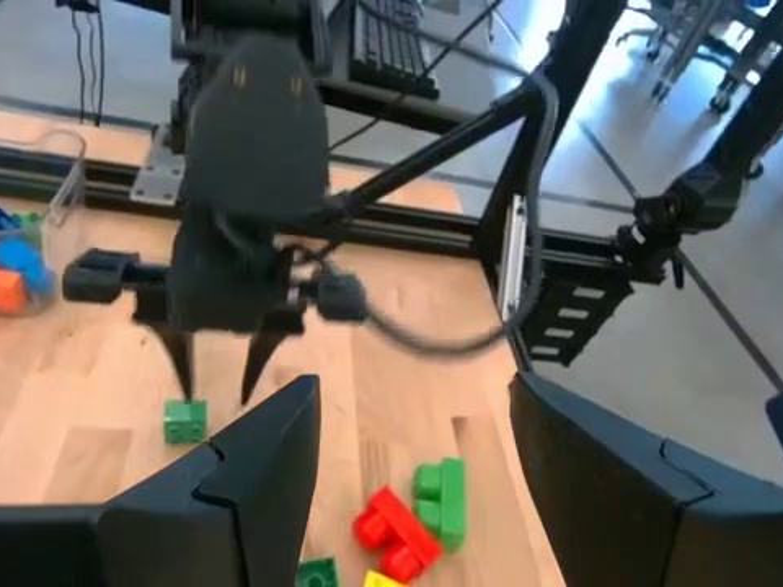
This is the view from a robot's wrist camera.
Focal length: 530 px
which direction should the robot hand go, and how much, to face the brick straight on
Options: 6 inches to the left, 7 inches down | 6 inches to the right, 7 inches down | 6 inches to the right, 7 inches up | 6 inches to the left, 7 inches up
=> 6 inches to the left, 7 inches down
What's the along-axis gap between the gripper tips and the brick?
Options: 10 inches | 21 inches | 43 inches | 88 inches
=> 10 inches
